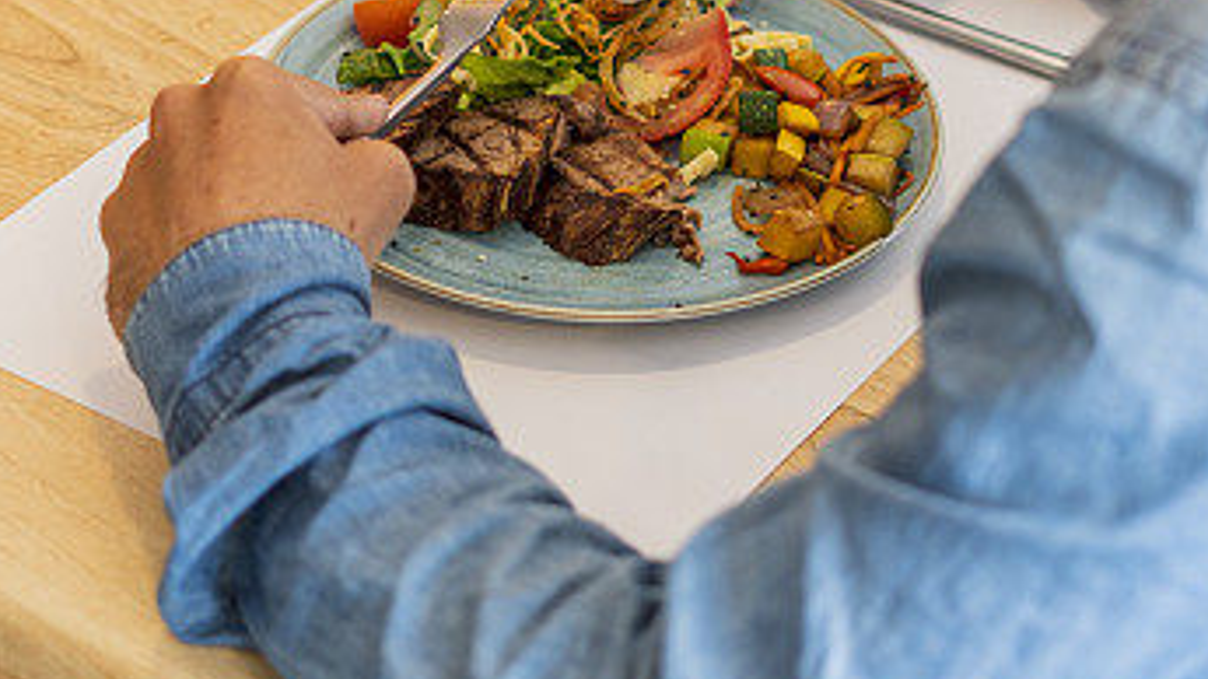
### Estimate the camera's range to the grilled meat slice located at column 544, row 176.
It's roughly 1.64 metres from the lens.

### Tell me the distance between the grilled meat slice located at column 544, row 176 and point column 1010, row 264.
I get 0.34 metres.

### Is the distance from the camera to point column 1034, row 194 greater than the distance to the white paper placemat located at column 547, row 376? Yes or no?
No.

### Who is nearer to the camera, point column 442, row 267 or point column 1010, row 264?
Point column 1010, row 264 is the nearer one.

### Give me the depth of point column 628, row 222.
It's about 1.62 metres away.

